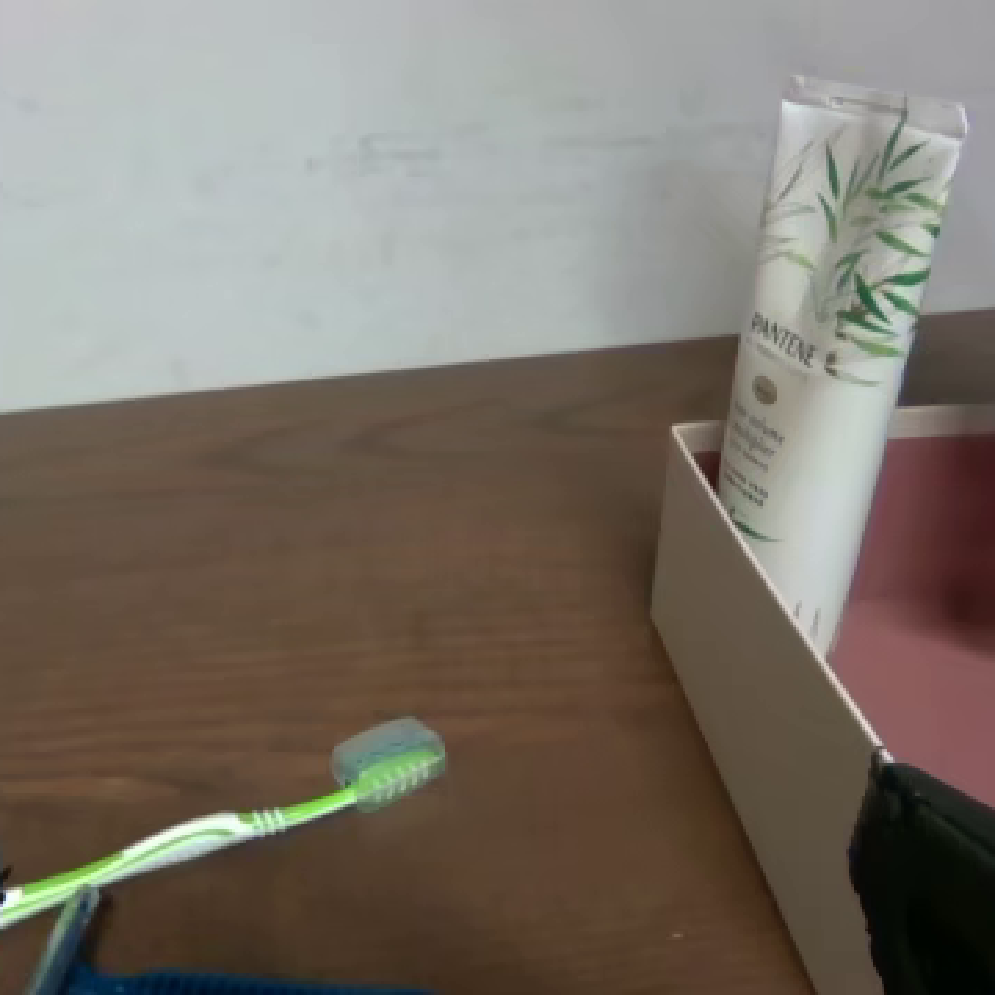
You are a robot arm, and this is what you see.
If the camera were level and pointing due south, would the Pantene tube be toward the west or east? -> West.
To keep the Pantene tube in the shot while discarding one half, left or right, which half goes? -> Left.
